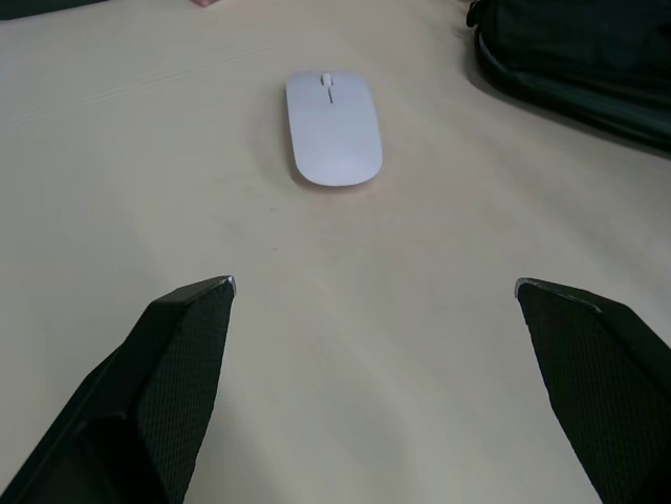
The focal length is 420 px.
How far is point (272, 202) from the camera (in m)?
0.230
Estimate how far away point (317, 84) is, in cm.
27.9
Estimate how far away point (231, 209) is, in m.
0.226
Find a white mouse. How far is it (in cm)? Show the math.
Location: (337, 141)
Endpoints: (292, 133), (378, 122)
Size in the image = sqrt((378 - 292)^2 + (133 - 122)^2) = 87 px
Physical size: about 5.5 cm
Distance = focal length * physical size / size in the image = 420 * 5.5 / 87 = 26.6 cm
